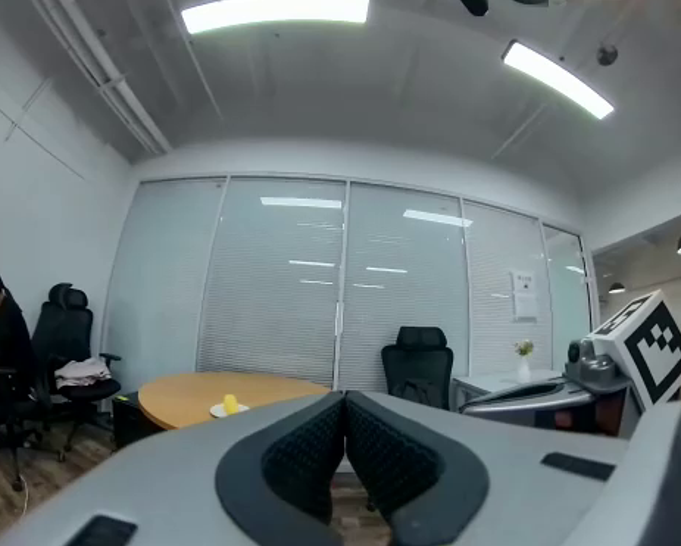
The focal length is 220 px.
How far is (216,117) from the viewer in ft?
6.532

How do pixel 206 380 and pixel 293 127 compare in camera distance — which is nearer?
pixel 206 380

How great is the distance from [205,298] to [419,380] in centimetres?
164.7

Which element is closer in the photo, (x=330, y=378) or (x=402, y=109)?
(x=330, y=378)

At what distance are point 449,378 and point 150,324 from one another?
2324 mm

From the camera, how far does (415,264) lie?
169.5cm

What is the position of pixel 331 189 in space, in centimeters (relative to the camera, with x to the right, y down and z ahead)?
(-7.5, -71.1, 182.2)

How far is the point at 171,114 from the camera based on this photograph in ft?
6.546

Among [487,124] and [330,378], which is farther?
[487,124]

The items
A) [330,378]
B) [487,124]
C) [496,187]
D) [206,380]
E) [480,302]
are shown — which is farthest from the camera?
[487,124]

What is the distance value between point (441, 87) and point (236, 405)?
3.224 metres

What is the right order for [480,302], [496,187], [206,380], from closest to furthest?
[206,380]
[480,302]
[496,187]

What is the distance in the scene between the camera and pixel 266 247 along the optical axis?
166.7 centimetres

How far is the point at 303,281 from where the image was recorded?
161.7cm

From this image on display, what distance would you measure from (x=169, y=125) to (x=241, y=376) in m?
2.807

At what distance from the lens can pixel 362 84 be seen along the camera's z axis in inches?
80.59

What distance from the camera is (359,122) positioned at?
6.694 ft

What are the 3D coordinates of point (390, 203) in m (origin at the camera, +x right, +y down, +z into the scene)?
(0.420, -0.589, 1.817)

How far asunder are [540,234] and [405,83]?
7.236ft

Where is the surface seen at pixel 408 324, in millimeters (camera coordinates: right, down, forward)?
(502, 381, 1575)

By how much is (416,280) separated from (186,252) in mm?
1881

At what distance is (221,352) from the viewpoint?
4.787 feet

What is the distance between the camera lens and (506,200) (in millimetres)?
1941
